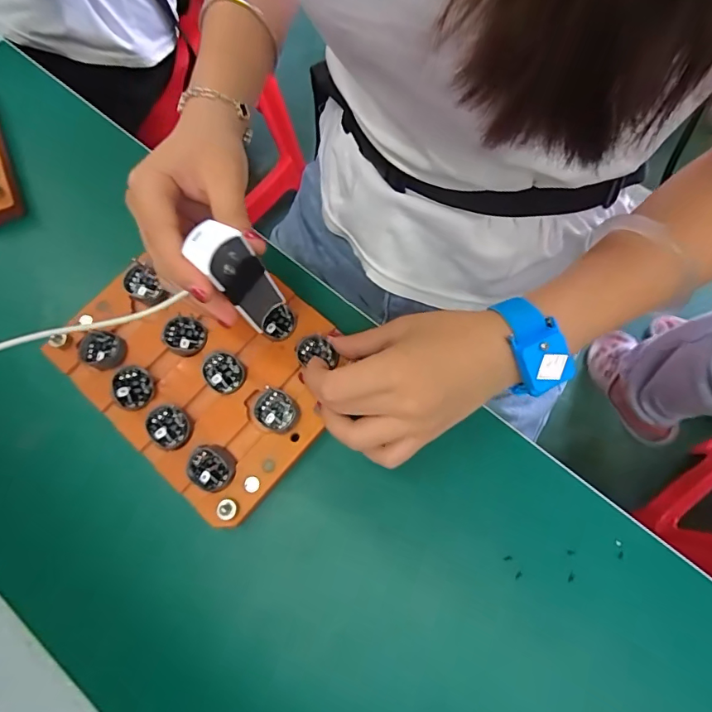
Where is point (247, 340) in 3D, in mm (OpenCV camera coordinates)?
(-78, -11, 327)

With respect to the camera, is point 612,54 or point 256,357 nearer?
point 612,54

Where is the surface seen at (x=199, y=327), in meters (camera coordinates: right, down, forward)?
(-0.112, -0.021, 0.325)

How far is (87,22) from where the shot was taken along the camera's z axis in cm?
55.0

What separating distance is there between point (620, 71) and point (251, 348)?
0.254m

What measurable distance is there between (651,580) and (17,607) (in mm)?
401

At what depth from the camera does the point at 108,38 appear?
0.568m

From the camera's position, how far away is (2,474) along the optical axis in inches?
12.73

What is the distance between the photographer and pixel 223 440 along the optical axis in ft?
1.004

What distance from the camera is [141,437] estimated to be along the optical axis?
307 mm

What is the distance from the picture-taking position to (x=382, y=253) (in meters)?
0.371

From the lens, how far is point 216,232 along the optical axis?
220mm

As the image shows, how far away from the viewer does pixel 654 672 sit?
0.926 feet

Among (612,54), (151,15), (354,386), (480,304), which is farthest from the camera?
(151,15)

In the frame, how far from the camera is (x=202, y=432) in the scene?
0.307 metres

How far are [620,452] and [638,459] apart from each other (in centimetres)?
3.7

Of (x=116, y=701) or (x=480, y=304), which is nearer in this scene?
(x=116, y=701)

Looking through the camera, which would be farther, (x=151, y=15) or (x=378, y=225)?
(x=151, y=15)

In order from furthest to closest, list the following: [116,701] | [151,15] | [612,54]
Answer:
1. [151,15]
2. [116,701]
3. [612,54]

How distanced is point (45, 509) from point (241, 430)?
0.150m

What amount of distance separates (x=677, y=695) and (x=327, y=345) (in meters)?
0.297

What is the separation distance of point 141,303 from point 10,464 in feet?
0.481

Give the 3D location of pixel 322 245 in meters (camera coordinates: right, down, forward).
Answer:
(-0.035, -0.113, 0.468)
